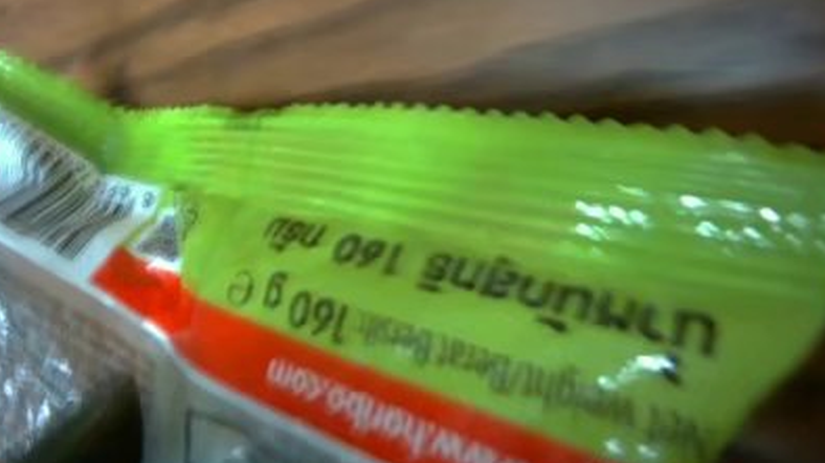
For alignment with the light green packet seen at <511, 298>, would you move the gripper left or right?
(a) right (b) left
a
